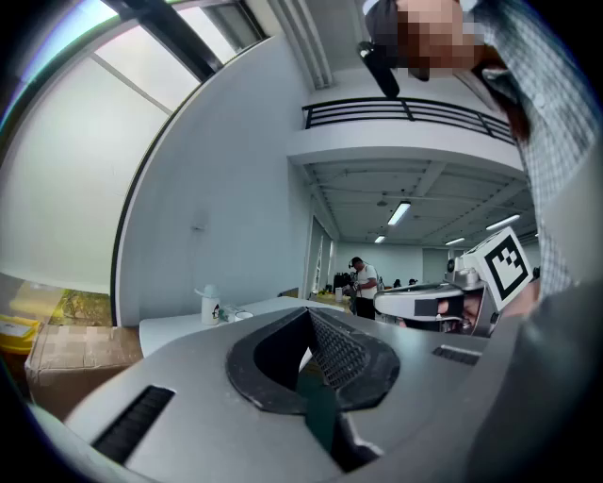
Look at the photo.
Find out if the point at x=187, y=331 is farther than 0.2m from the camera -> yes
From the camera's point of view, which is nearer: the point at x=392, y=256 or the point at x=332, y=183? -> point at x=332, y=183
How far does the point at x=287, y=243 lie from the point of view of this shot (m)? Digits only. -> 1.81
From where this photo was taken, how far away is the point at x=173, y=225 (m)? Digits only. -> 0.57
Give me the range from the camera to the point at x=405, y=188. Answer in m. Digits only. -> 2.23
